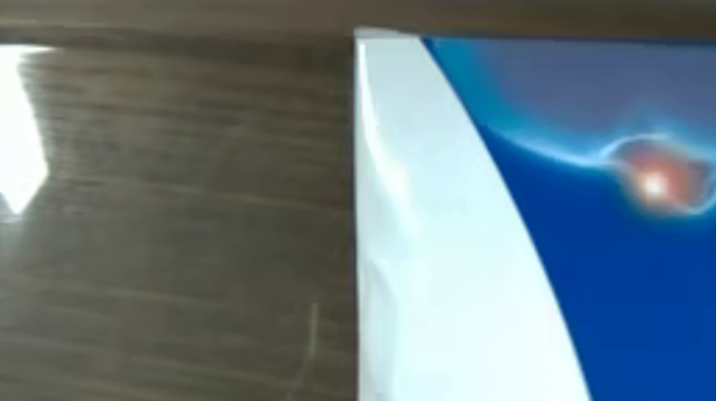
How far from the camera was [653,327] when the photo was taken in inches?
2.96

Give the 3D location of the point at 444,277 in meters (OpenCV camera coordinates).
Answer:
(0.007, 0.006, 0.076)

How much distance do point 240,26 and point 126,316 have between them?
0.140 feet

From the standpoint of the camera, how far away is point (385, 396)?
79 millimetres

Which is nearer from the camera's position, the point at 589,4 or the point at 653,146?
the point at 653,146

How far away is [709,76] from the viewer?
7.3 centimetres

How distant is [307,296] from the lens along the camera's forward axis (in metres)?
0.121

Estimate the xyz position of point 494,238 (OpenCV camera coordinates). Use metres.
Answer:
(0.011, 0.003, 0.076)

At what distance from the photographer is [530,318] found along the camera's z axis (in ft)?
0.249

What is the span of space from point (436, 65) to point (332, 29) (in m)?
0.044

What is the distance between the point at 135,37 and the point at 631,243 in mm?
73

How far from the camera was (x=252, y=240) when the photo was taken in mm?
121

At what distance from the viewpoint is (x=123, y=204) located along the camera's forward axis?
0.403 ft

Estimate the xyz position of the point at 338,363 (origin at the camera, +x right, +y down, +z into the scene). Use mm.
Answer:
(-3, 22, 122)

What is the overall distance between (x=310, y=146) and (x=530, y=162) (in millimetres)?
49

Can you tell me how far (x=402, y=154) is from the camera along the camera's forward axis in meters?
0.076

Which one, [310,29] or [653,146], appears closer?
[653,146]

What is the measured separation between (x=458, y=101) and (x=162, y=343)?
6.7cm

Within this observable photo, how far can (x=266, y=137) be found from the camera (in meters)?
0.120

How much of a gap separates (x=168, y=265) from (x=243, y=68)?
1.13 inches
